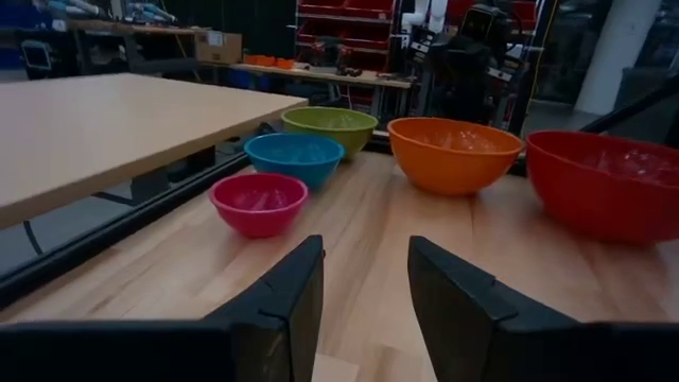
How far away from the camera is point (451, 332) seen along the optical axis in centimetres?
7.6

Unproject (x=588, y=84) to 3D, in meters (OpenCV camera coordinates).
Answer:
(3.312, -1.476, 4.571)

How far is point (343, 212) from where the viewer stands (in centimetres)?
48.7

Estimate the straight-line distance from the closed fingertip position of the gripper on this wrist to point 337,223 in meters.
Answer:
0.352

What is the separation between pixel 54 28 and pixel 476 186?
3.641m

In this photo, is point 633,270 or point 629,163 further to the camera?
point 629,163

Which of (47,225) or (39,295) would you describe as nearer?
(39,295)

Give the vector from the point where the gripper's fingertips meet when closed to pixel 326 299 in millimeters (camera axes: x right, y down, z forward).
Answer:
(-25, 81, 217)

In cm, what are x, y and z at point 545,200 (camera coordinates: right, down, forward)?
(29.4, 0.8, 49.2)

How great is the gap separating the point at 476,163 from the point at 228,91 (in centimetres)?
84.4

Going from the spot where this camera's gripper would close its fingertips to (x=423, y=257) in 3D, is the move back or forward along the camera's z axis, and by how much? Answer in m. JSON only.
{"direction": "back", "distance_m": 0.019}

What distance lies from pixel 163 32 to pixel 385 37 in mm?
2137

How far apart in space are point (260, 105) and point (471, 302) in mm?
920

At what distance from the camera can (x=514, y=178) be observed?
0.667m

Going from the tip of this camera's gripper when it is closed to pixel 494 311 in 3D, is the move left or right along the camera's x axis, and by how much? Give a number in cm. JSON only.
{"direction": "right", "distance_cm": 1.8}

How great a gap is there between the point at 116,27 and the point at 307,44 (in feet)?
5.875

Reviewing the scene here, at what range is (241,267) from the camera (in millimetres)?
361

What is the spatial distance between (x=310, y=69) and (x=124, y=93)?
6.965 feet

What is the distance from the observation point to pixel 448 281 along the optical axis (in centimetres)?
7.7

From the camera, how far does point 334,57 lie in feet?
9.817

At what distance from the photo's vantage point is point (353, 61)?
3.603m

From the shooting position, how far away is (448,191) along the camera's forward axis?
545 mm

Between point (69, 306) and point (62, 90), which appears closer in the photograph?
point (69, 306)

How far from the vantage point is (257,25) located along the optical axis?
3.826 m

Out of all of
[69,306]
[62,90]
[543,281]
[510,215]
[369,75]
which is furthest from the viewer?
[369,75]

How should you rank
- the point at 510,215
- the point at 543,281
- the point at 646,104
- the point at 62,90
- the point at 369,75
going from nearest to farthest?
the point at 543,281 < the point at 510,215 < the point at 646,104 < the point at 62,90 < the point at 369,75

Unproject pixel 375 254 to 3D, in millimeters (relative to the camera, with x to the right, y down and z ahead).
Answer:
(38, 70, 401)
